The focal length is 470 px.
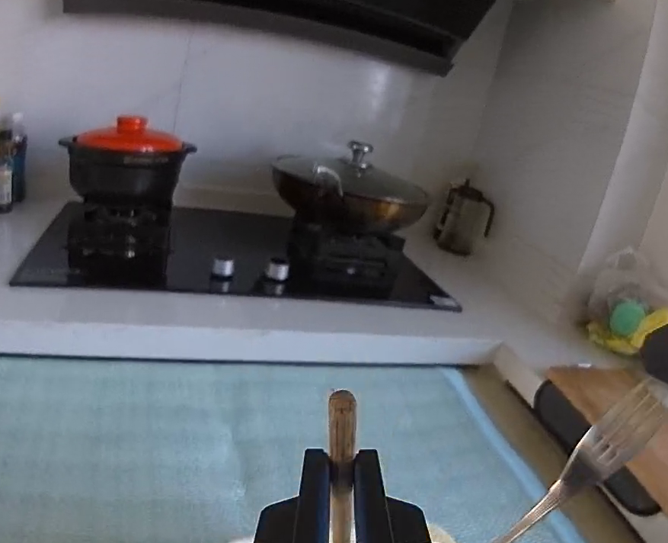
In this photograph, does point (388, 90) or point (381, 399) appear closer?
point (381, 399)

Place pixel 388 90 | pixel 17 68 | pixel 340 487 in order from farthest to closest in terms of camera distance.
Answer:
pixel 388 90 > pixel 17 68 > pixel 340 487

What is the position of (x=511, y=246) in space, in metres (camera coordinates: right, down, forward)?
(0.418, -0.068, 1.063)

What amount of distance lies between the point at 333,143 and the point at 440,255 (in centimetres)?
37.7

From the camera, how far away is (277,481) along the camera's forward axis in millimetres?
445

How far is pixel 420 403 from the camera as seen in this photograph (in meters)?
0.628

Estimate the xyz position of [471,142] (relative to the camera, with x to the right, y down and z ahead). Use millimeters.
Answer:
(372, -364, 1229)

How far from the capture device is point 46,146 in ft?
2.964

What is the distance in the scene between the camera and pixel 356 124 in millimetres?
1130

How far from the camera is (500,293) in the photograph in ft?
3.214

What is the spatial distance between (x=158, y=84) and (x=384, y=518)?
1.064 metres

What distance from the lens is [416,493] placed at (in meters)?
0.468

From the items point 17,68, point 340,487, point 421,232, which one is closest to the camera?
point 340,487

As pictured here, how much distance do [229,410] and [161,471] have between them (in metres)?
0.127

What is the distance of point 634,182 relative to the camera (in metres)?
0.822

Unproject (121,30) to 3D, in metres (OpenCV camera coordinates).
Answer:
(-0.458, -0.549, 0.867)

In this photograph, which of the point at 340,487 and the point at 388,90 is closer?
the point at 340,487

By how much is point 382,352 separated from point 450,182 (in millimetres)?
718

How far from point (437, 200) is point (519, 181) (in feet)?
0.875

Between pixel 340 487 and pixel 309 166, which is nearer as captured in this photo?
pixel 340 487

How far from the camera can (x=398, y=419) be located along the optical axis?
23.05 inches

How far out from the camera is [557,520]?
45.8 cm

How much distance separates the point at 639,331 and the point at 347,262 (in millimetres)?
570
